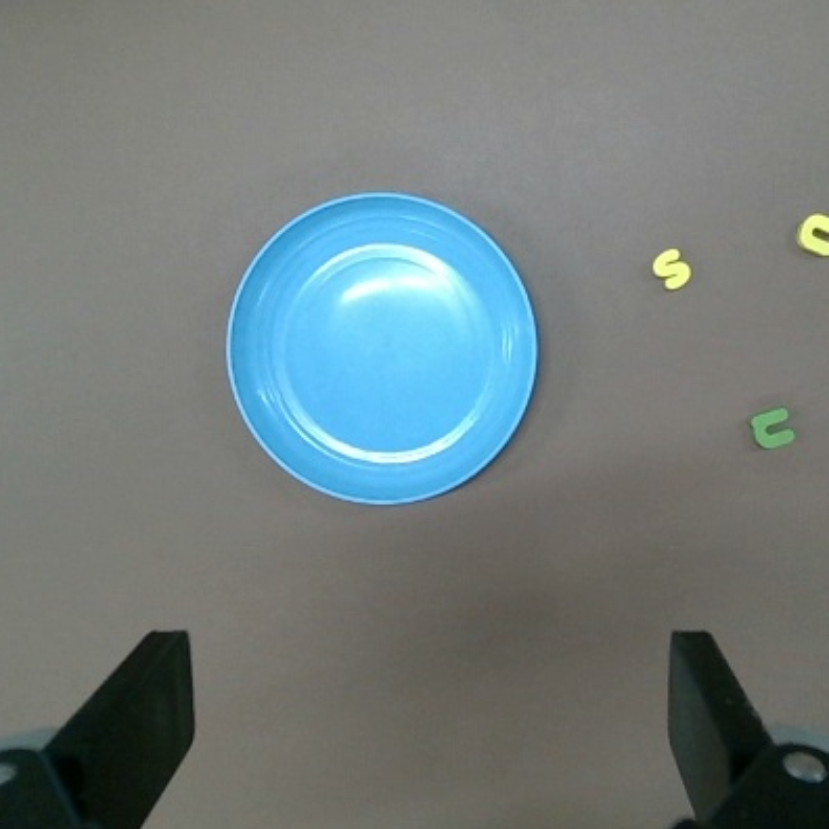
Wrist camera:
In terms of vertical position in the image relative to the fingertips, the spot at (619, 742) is further down.
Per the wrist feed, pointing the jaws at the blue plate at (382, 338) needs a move up.
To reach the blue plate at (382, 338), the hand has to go left.
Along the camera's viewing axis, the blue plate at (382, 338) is 20.9 inches out.
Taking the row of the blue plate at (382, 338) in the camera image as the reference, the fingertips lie below it.
